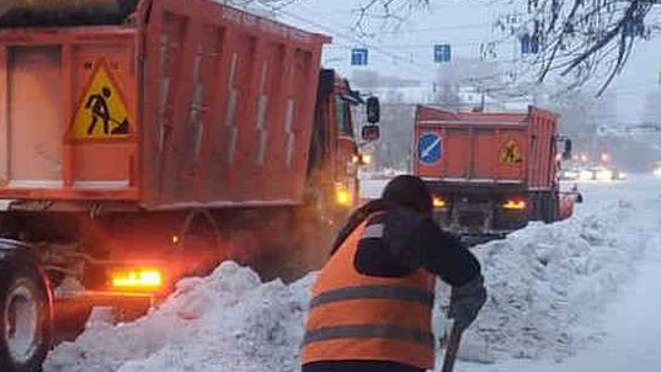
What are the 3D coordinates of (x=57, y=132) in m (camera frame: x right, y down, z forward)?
(-2.38, -0.47, 11.57)

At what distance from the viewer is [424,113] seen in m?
31.6

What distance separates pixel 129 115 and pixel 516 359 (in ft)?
13.4

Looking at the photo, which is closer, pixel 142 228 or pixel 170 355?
pixel 170 355

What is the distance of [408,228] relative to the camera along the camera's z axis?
505 cm

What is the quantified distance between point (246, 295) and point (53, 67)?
2.60m

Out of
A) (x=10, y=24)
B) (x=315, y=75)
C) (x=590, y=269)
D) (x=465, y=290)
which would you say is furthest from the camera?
(x=590, y=269)

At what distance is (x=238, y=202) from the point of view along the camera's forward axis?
13882 millimetres

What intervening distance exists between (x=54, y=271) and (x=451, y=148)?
63.0 ft

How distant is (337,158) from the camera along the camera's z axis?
1725 cm

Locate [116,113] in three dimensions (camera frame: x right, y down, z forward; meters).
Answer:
(-1.84, -0.62, 11.44)

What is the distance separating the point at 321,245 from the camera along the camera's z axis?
16806 mm

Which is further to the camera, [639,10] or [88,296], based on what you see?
[88,296]

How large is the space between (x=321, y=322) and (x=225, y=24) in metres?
8.18

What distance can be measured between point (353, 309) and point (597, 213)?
98.9ft

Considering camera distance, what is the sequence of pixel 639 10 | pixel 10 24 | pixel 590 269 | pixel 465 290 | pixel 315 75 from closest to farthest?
pixel 465 290
pixel 639 10
pixel 10 24
pixel 315 75
pixel 590 269

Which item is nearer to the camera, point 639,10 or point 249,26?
point 639,10

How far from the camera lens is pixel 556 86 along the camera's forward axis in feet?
31.8

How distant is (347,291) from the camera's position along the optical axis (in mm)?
5155

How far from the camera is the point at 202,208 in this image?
13.1 m

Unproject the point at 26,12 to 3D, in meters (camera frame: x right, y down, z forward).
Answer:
(-2.71, -1.55, 11.83)

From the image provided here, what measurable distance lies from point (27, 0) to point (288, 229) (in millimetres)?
5613

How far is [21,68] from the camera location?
38.1ft
